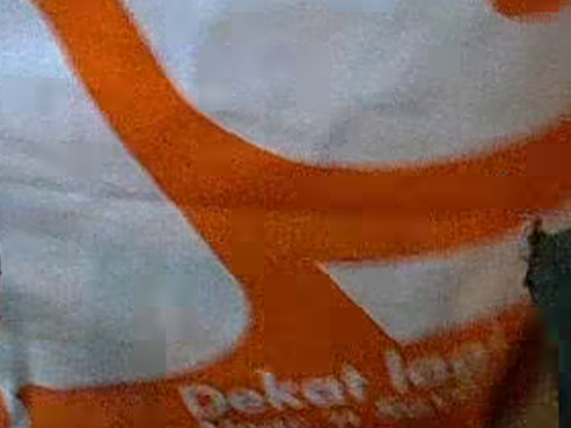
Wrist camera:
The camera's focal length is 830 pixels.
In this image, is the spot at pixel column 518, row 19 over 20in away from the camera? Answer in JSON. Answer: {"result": false}
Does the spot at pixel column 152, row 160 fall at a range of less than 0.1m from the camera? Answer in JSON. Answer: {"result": false}
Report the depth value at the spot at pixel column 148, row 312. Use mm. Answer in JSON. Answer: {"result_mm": 240}
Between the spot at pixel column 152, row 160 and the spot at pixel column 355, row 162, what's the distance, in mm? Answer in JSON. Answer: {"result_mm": 50}
